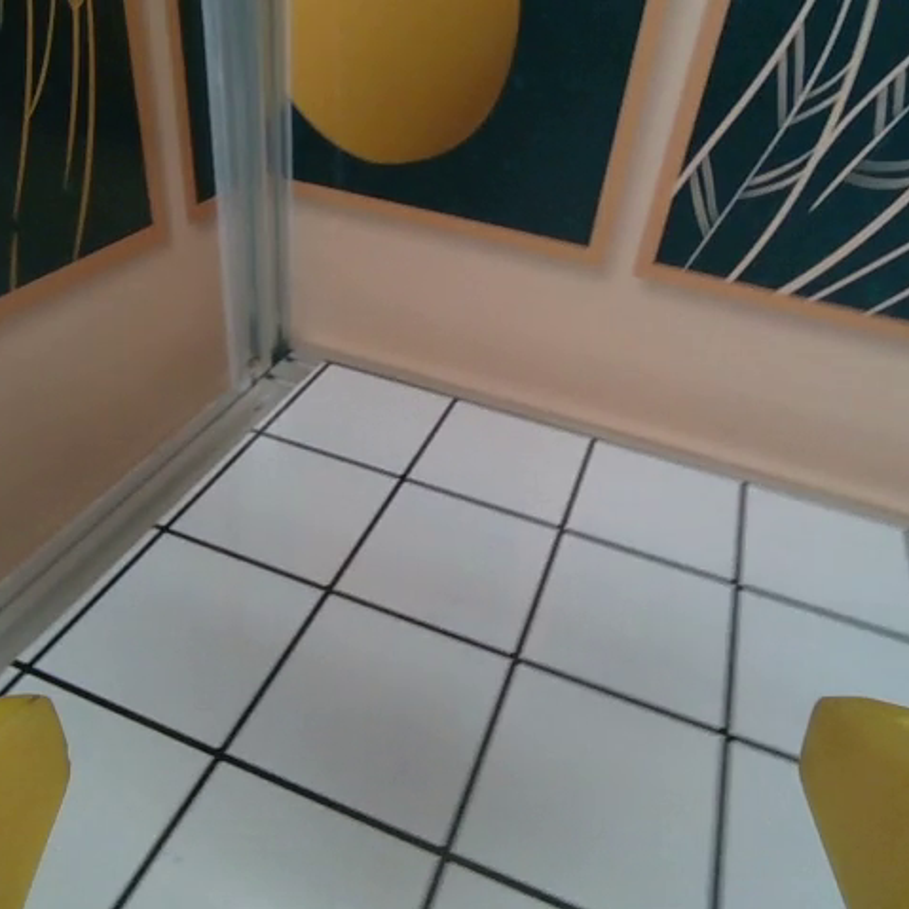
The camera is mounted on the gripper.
### Which horizontal and vertical shift centers the end effector on the white tile near (593, 796)? Report lengths in meters.
Right: 0.068 m / down: 0.189 m

### How far must the jaws travel forward to reach the level of the white tile near (593, 796)? Report lengths in meters.
0.146 m

